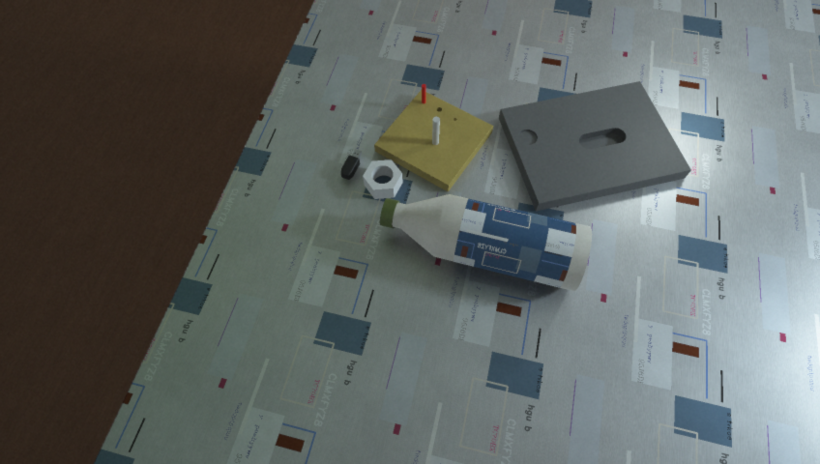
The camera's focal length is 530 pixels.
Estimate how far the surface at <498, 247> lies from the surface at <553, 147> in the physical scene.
6.8 in.
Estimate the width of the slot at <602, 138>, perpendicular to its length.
0.9 in.
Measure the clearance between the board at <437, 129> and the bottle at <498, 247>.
1.3 in.
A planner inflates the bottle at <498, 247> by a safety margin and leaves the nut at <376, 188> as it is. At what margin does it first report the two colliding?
1.0 in.
